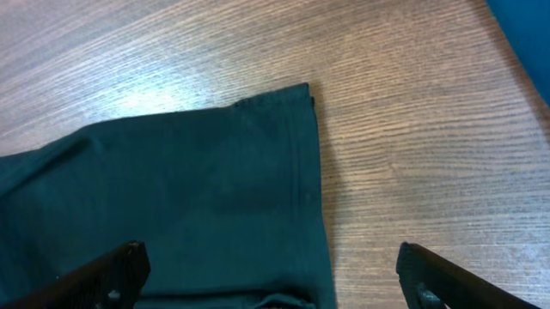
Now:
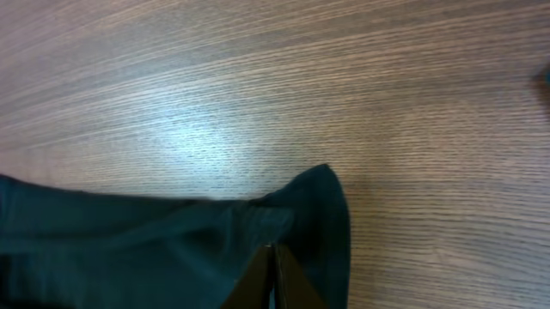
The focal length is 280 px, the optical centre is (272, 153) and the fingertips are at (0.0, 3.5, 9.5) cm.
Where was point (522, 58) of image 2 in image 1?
out of view
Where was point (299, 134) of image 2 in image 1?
[244, 77]
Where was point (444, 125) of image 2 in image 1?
[382, 40]
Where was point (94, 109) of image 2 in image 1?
[32, 93]
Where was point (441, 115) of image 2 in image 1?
[377, 30]
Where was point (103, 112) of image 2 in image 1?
[43, 95]
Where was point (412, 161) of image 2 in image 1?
[357, 83]
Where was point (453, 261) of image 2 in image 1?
[407, 172]
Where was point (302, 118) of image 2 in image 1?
[244, 60]
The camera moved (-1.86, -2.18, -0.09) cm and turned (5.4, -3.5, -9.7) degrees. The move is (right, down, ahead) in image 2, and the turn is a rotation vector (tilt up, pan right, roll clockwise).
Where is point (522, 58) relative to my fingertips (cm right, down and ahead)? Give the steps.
Match in image 1: out of view, so can't triangulate
Estimated depth: about 15.0 cm
Right of the camera: about 13.6 cm
Down from the camera: about -5.2 cm
From the fingertips = (right, down, depth) - fingertips = (13.6, -5.2, 15.0) - (0.0, 3.5, 9.5) = (13.6, -8.7, 5.5) cm
Would the fingertips close on that exact spot? no
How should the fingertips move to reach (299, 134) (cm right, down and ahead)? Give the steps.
Match in image 1: (244, 77)
Lens distortion: small
With the camera's turn undone = (244, 77) rotated by (-5.4, 3.5, 9.7) degrees = (272, 103)
Shift in y = 103 - 134 = -31 px
Pixels from centre = 103 - 153 = -50 px
Depth = (focal length * move down - pixels from centre * move ahead) / shift = (280 * (-2.18) - (-50) * (-0.09)) / (-31) = (-610.4 - 4.5) / (-31) = -614.9 / (-31) = 19.8 cm
Right of the camera = (x - centre x) * depth / focal length = (299 - 272) * 19.8 / 280 = 1.9 cm
Down from the camera = (y - centre y) * depth / focal length = (134 - 153) * 19.8 / 280 = -1.3 cm
From the fingertips = (right, down, depth) - fingertips = (1.9, -1.3, 19.8) - (0.0, 3.5, 9.5) = (1.9, -4.8, 10.3) cm
Would the fingertips close on that exact spot? no
